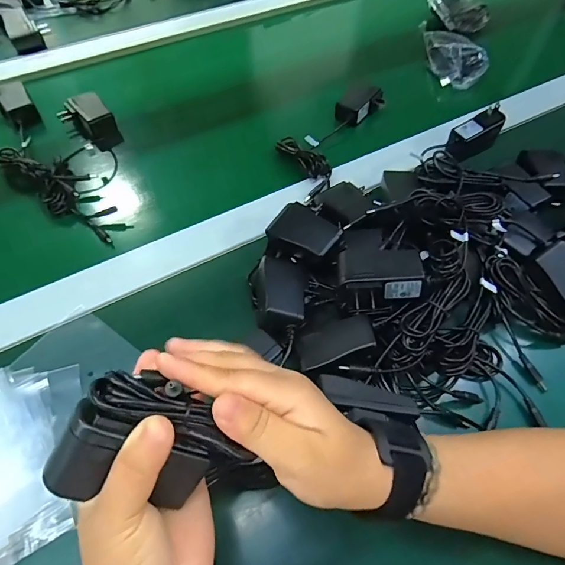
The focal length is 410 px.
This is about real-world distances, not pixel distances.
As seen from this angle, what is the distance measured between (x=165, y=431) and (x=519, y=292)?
1.135 feet

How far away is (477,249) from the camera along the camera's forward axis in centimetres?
41.6

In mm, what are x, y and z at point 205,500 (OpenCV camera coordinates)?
(-44, 127, 236)

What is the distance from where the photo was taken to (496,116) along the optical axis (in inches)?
19.78

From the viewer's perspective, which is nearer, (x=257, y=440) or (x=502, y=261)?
(x=257, y=440)

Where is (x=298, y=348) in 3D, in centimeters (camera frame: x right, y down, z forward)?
(1.4, 5.9, 36.1)

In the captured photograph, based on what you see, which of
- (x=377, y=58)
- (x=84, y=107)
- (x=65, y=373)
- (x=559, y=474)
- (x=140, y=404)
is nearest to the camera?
(x=140, y=404)

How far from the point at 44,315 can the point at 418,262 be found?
356mm

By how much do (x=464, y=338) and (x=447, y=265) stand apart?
6.9 cm

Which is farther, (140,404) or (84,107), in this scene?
(84,107)

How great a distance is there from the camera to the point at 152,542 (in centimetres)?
19.2

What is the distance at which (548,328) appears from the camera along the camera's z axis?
380 mm

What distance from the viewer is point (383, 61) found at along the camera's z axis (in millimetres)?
884

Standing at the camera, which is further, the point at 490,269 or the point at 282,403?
the point at 490,269

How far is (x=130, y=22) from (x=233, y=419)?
82.4 centimetres

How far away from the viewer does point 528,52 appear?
1104 mm

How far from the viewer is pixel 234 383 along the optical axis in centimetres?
20.9

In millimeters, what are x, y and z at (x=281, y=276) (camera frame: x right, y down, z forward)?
(-1, -5, 383)

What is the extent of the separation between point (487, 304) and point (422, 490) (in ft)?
0.684

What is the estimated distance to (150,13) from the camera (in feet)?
2.523

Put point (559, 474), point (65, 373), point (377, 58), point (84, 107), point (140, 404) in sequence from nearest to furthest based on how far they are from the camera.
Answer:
point (140, 404)
point (559, 474)
point (65, 373)
point (84, 107)
point (377, 58)

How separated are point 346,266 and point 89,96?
0.455 meters

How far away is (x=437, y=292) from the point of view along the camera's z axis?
0.351 metres
